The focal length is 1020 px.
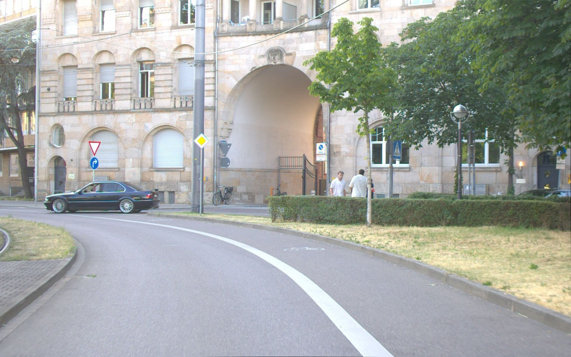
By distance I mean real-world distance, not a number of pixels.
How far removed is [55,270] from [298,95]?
4374 centimetres

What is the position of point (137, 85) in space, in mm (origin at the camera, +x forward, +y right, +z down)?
(61004, -8726, -5318)

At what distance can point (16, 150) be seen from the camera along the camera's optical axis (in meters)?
79.1

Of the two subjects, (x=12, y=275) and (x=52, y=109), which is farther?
(x=52, y=109)

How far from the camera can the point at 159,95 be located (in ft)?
223

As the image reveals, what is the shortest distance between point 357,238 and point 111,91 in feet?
122

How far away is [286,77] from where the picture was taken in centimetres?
5902

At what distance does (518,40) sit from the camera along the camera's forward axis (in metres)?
23.8

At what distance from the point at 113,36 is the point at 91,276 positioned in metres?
45.1

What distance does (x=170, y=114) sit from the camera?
59806mm

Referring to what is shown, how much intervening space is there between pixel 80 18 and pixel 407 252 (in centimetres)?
4579

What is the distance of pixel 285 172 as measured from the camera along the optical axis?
63324 mm

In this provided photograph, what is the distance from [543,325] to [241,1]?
48896 mm

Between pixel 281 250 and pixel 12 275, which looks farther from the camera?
pixel 281 250

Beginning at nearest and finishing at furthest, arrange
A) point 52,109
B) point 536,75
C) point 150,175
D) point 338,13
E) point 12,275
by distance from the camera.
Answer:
1. point 12,275
2. point 536,75
3. point 338,13
4. point 150,175
5. point 52,109

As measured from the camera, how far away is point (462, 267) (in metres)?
18.2

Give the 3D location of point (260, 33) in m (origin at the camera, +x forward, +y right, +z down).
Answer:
(57.62, -1.32, -7.93)

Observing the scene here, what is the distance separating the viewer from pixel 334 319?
1277 cm

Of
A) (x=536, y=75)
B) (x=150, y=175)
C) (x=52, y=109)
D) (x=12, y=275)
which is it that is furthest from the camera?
(x=52, y=109)

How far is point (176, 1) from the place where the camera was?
5957 cm

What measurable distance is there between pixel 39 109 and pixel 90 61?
609 cm

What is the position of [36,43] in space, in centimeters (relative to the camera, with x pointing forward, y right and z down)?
(6222, -1507, -799)

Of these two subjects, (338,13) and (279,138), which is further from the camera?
(279,138)
